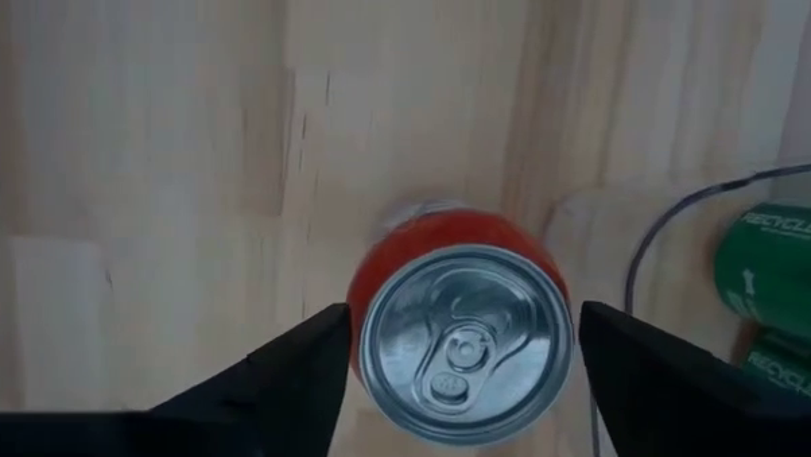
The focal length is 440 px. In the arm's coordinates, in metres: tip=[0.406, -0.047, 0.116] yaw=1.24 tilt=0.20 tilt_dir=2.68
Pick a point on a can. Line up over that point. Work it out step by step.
Can: at (462, 334)
Going straight down, the gripper lands at: (458, 320)
Gap right in the image ≈ 0.001 m
Gap up in the image ≈ -0.004 m
Image right, in the arm's axes = (cos(yaw), sin(yaw)) = (cos(1.24), sin(1.24)) = (0.325, 0.946)
Image up, in the arm's axes = (-sin(yaw), cos(yaw)) = (-0.946, 0.325)
Move = gap right * image right + gap up * image up = 0.001 * (0.325, 0.946) + (-0.004) * (-0.946, 0.325) = (0.004, 0.000) m
Goal = tip + move = (0.406, -0.047) + (0.004, 0.000) = (0.410, -0.047) m
Distance to move = sqrt(0.004^2 + 0.000^2) = 0.004 m
Lined up before moving (within 0.02 m)? 0.004 < 0.02, so yes
